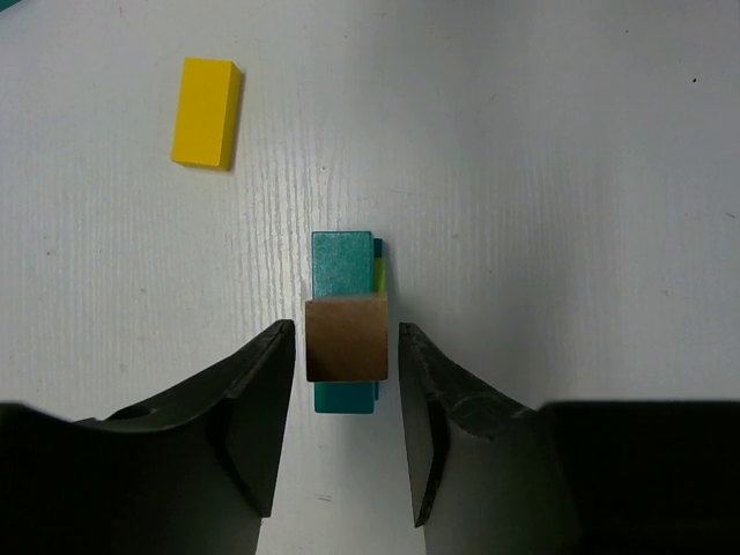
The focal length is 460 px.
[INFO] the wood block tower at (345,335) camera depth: 13.5 cm
